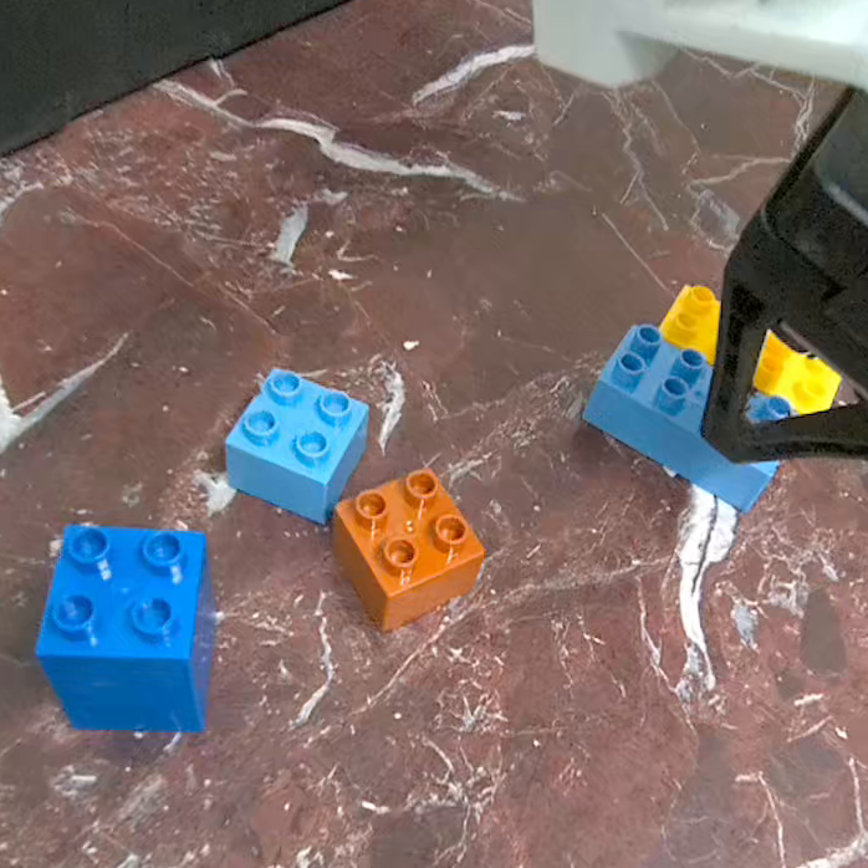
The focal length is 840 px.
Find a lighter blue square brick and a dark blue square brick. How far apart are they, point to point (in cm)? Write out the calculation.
Lighter blue square brick: pixel (297, 442), depth ≈ 23.9 cm
Dark blue square brick: pixel (127, 618), depth ≈ 18.5 cm
Offset across the image ≈ 5.1 cm
Depth offset = 23.9 - 18.5 = 5.4 cm
Total distance = √(offset across the image² + depth offset²) = √(5.1² + 5.4²) = 7.4 cm
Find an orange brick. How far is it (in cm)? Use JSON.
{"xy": [407, 547], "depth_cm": 22.9}
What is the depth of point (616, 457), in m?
0.287
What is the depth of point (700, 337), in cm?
29.6
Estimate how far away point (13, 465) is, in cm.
24.6
